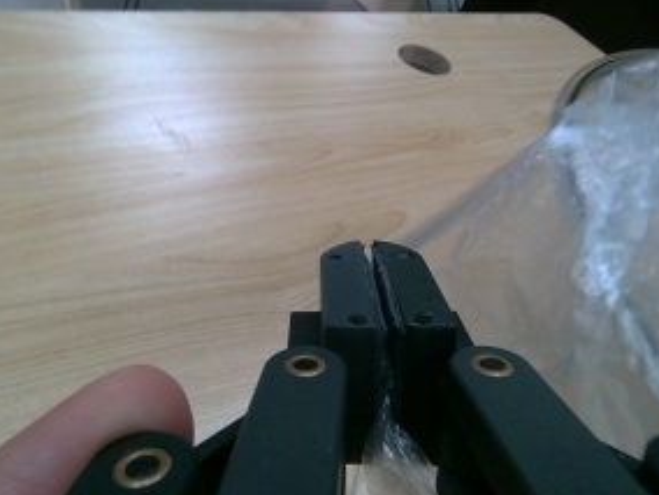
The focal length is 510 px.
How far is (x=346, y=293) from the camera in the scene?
0.088m

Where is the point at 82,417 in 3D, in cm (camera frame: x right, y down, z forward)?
(-3.2, 2.2, 6.4)

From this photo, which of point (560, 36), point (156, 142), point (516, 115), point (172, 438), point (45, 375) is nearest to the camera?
point (172, 438)

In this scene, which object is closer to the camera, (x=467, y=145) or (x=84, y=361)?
(x=84, y=361)

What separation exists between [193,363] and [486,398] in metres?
0.166

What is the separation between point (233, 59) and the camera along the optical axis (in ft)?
1.227

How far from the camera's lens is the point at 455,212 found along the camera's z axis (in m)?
0.315

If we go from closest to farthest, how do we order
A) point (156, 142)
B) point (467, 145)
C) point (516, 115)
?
1. point (156, 142)
2. point (467, 145)
3. point (516, 115)

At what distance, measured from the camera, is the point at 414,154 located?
34.8cm

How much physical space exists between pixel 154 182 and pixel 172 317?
0.286 feet

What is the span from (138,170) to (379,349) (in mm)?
233

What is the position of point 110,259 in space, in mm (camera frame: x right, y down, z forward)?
(-103, 5, 234)

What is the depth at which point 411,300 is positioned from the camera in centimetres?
8.5

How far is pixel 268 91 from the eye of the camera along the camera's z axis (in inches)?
13.99

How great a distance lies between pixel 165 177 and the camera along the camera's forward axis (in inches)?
10.93

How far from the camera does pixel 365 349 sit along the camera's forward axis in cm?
7.9

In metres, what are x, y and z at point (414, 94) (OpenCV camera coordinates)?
(0.067, -0.121, 0.402)

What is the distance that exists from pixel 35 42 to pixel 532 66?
425 millimetres

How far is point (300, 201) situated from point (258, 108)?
3.53 inches

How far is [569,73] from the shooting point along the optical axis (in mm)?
500

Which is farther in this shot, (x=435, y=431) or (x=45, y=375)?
(x=45, y=375)

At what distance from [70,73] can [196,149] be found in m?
0.103

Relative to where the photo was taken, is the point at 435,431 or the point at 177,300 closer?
the point at 435,431
